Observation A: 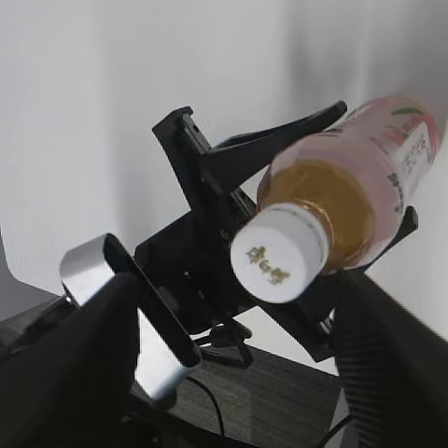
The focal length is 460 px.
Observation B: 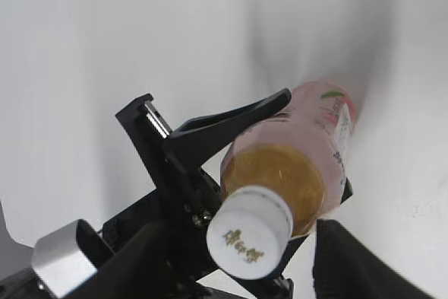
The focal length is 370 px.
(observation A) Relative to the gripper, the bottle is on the right.
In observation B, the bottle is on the right.
